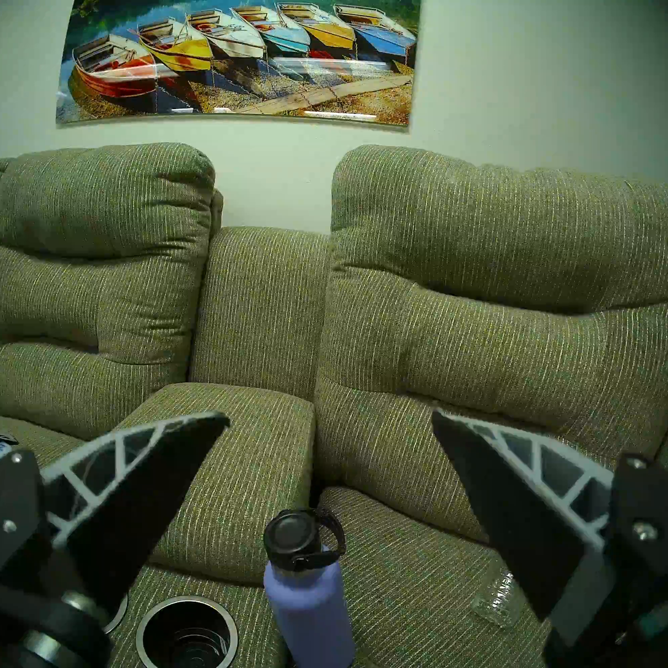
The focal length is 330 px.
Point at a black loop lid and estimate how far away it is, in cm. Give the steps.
Position in the image: (293, 541)
Endpoints: (301, 510), (307, 569)
Span in pixels = √((307 − 301)² + (569 − 510)²) = 59 px
True span ≈ 4.7 cm
Distance = focal length × true span ÷ span in pixels = 330 × 4.7 ÷ 59 = 26.3 cm
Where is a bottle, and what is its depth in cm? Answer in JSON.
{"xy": [302, 571], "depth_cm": 25.3}
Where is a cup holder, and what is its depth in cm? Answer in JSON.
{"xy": [188, 632], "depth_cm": 31.0}
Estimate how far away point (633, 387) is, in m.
0.408
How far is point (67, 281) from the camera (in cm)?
64.6
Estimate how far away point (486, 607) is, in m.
0.368
